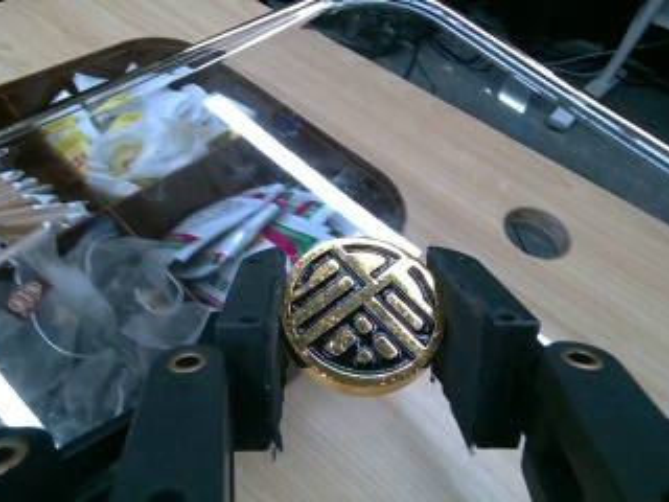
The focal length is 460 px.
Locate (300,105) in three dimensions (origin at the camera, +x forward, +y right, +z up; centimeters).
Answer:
(40.2, -3.1, 12.9)

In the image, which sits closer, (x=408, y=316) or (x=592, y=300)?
(x=408, y=316)

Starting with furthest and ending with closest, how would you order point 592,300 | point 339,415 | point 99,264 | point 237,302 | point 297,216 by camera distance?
point 592,300
point 297,216
point 339,415
point 99,264
point 237,302

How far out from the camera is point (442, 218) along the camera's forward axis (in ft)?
1.109

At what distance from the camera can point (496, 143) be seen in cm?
39.8

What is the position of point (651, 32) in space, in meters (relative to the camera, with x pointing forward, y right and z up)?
(1.658, 1.131, 0.782)

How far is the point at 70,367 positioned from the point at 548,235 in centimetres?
31.9

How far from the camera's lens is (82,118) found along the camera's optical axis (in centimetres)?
29.4

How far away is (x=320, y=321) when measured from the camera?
0.291ft

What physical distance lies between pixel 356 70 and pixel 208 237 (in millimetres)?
277

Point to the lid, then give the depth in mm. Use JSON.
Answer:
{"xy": [84, 210], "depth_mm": 238}

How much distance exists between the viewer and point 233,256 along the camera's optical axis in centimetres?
23.8

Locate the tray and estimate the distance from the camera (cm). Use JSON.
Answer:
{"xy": [116, 49], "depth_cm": 32.2}

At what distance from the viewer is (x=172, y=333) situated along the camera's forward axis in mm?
202

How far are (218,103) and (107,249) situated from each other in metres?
0.141

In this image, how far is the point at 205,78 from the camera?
326 millimetres

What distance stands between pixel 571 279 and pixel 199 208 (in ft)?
0.827

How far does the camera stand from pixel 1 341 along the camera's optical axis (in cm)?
19.1

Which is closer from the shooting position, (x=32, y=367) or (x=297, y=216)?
(x=32, y=367)
